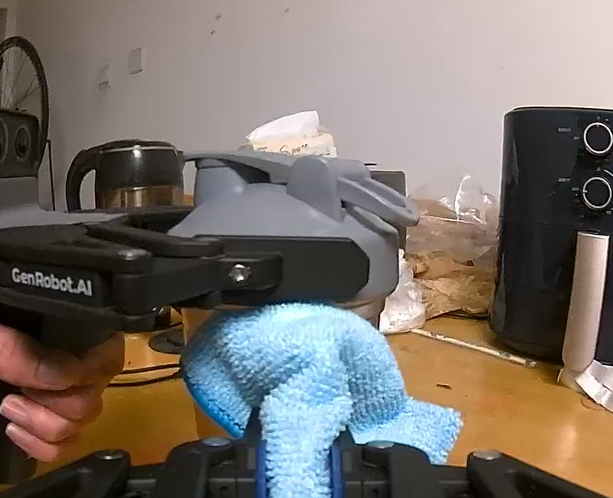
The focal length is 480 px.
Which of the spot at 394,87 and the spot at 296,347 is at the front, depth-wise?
spot at 296,347
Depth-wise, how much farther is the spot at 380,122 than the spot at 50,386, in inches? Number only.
36.1
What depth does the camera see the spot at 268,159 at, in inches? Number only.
7.1
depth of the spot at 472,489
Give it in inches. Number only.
3.1
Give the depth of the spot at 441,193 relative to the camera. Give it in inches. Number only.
34.1
